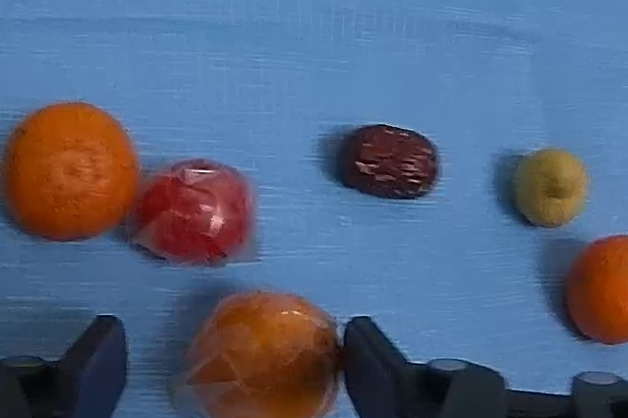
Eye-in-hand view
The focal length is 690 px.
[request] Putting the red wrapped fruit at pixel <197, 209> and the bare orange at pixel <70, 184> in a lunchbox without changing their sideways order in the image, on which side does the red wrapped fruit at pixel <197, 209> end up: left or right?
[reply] right
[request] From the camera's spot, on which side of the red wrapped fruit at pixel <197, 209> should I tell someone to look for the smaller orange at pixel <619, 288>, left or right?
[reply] right
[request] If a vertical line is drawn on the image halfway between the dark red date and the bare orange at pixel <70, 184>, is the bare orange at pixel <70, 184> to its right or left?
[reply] left
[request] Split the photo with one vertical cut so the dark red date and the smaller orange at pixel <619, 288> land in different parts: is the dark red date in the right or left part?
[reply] left
